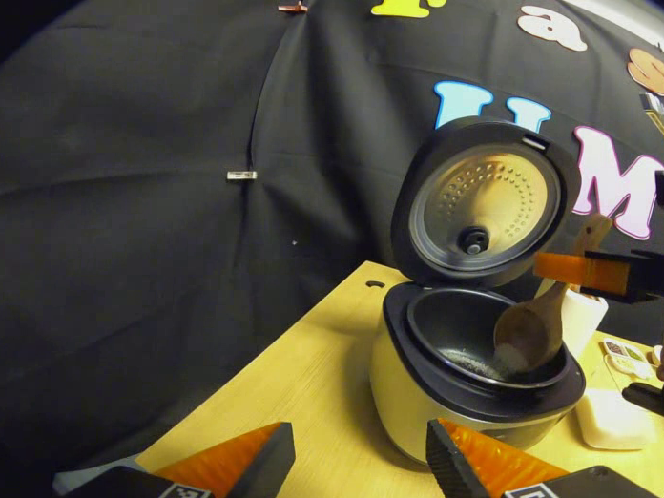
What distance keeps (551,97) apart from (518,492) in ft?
3.124

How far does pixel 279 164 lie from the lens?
33.90 inches

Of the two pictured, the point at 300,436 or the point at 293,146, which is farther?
the point at 293,146

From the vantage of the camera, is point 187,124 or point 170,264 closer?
point 187,124

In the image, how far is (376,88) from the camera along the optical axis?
0.757m

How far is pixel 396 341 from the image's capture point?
0.281 metres

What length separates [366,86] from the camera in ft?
2.482

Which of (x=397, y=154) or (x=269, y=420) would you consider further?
(x=397, y=154)

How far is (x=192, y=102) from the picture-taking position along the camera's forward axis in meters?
0.599

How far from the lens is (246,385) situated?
0.344 meters

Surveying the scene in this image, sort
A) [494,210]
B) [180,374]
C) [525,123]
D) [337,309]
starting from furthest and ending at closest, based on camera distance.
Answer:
1. [180,374]
2. [525,123]
3. [337,309]
4. [494,210]

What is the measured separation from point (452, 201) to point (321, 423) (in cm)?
33.9

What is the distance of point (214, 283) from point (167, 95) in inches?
23.52

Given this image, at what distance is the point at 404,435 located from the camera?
0.241 meters

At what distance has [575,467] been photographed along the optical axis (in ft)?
0.668

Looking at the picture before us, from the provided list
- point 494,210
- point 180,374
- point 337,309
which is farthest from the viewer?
point 180,374

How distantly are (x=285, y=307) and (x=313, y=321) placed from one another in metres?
0.466

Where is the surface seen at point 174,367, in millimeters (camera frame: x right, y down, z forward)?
(-465, 365, 731)

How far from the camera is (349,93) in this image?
765mm

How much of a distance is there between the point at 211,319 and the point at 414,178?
77.8 centimetres

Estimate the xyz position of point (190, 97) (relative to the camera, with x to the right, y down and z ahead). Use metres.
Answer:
(-0.339, -0.419, 0.587)

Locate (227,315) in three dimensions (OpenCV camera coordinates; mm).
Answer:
(-333, 227, 901)

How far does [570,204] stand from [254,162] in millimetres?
789
